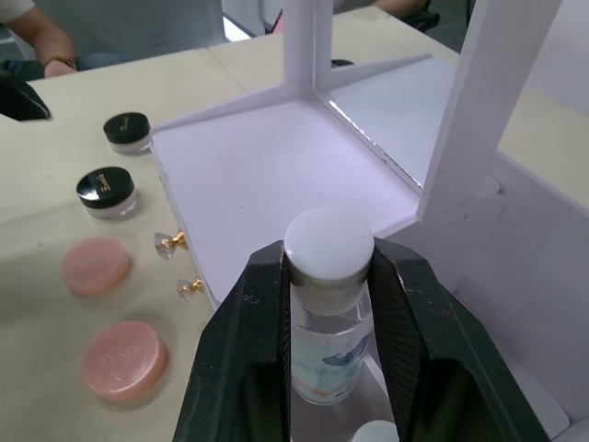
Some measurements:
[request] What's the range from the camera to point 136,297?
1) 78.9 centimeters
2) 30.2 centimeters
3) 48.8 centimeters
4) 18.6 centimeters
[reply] 2)
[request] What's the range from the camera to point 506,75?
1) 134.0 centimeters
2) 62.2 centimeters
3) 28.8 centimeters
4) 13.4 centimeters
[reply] 4)
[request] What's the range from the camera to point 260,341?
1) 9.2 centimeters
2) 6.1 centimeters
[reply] 2)
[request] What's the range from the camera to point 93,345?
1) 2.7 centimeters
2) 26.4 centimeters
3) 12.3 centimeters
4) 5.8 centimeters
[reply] 2)
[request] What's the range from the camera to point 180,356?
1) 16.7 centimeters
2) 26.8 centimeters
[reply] 2)
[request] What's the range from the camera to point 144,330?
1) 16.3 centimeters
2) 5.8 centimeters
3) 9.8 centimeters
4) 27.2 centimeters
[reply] 4)
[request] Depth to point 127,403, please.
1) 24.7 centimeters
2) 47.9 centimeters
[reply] 1)
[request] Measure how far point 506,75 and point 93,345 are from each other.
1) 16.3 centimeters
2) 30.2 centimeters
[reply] 2)
